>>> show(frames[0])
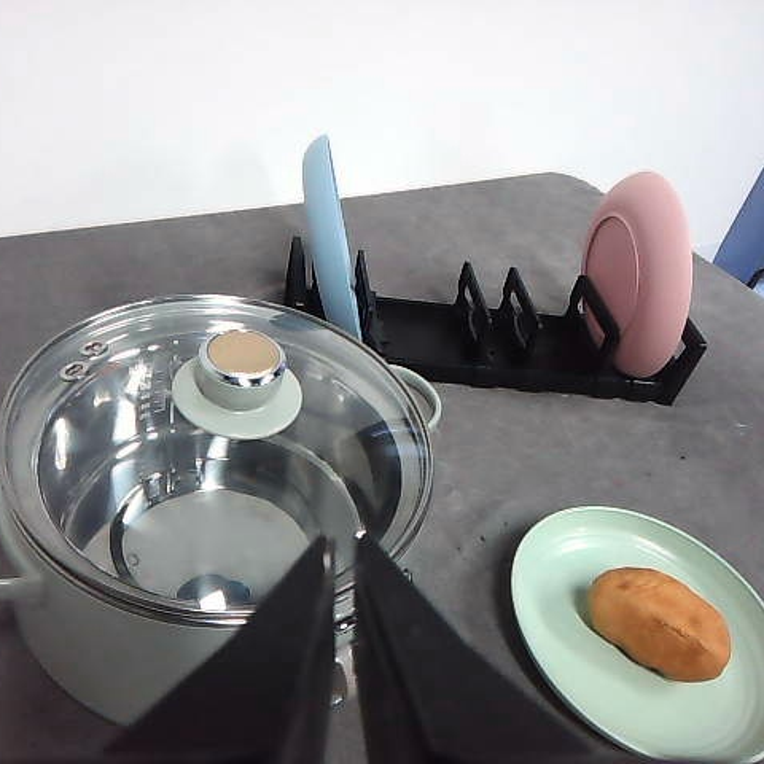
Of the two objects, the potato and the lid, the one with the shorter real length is the potato.
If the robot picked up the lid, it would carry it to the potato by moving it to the right in the frame.
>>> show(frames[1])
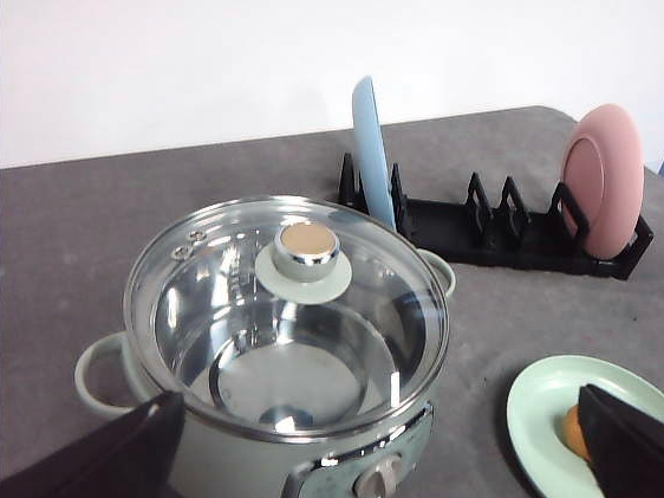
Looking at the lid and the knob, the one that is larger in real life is the lid.
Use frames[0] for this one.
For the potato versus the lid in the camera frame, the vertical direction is down.
